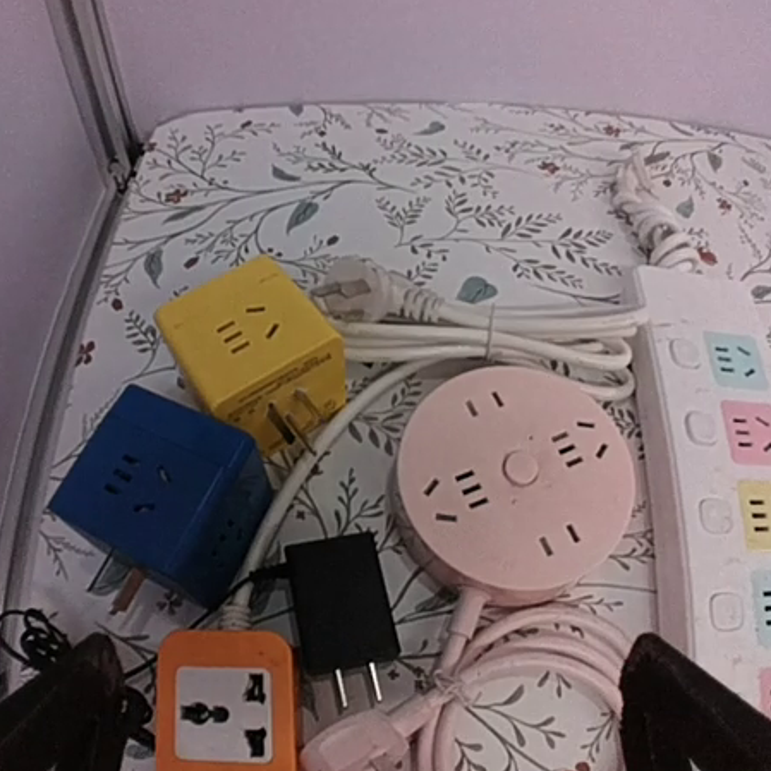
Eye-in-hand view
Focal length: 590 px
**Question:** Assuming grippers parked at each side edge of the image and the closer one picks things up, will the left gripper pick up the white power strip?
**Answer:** no

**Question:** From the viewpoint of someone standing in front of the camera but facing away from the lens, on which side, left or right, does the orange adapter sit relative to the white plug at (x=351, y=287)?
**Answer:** left

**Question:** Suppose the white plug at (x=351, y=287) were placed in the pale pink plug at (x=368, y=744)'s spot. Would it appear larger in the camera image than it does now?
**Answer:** yes

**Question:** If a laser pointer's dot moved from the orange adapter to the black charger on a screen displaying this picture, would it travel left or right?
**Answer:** right

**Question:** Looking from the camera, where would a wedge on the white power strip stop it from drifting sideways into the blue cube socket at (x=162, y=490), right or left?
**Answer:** left

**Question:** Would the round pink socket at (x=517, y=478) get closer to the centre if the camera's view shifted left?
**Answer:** no

